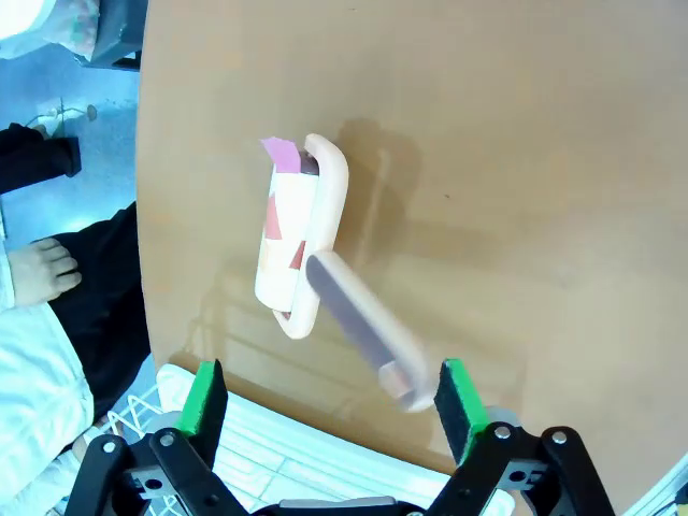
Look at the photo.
the point at column 129, row 461 z-depth: 8.7 cm
the point at column 275, row 48 distance from viewpoint: 24.3 cm
the point at column 349, row 234 depth from viewpoint: 28.2 cm
camera depth of the point at column 434, row 442: 33.8 cm
distance camera to the point at column 603, row 204: 20.7 cm
the point at column 529, row 183 z distance from camera: 22.1 cm
